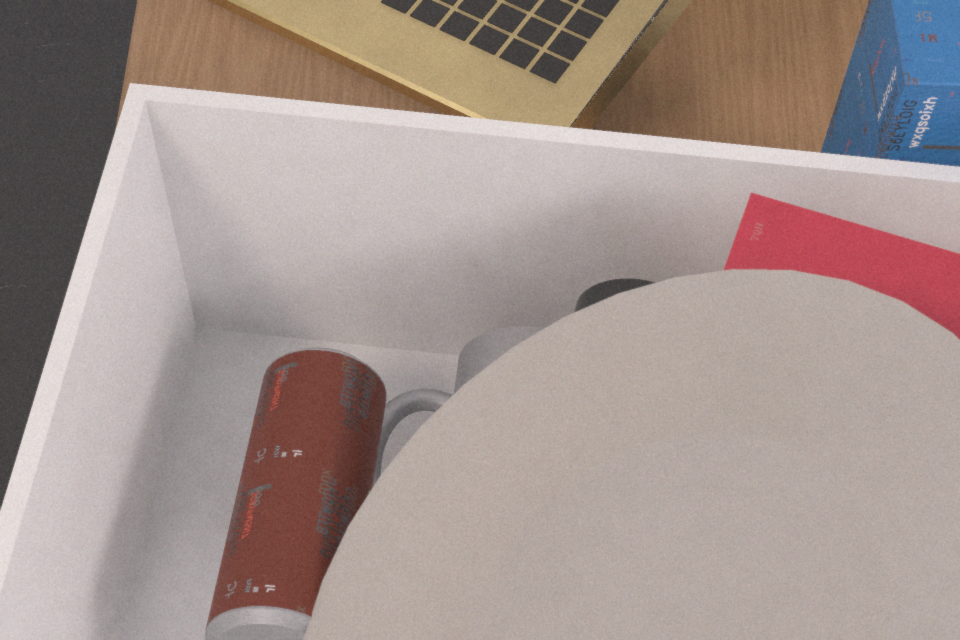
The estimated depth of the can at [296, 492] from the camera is 0.62 metres.
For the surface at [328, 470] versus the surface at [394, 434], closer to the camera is the surface at [328, 470].
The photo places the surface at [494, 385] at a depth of 0.61 metres.
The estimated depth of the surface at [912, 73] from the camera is 0.62 metres.
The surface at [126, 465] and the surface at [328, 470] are 0.10 metres apart.
